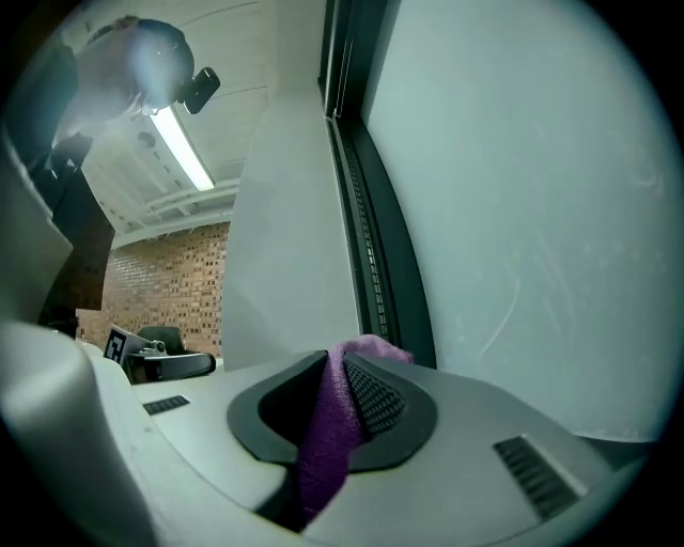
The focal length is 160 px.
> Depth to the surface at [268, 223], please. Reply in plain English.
Judging by eye, the surface at [268, 223] is 35.6 cm from the camera.
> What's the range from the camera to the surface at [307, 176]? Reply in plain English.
The scene depth at the surface at [307, 176] is 39.9 cm.
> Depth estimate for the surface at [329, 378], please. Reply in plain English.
The photo places the surface at [329, 378] at a depth of 9.3 cm.
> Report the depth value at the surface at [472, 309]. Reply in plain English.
The surface at [472, 309] lies at roughly 15.1 cm from the camera.
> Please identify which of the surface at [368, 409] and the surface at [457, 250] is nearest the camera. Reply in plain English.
Looking at the surface at [368, 409] and the surface at [457, 250], what sits nearer the lens is the surface at [368, 409].
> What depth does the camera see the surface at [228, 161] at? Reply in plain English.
From the lens, the surface at [228, 161] is about 154.3 cm away.
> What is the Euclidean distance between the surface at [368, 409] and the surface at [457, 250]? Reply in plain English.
Measured in 3D, the distance from the surface at [368, 409] to the surface at [457, 250] is 18.8 cm.
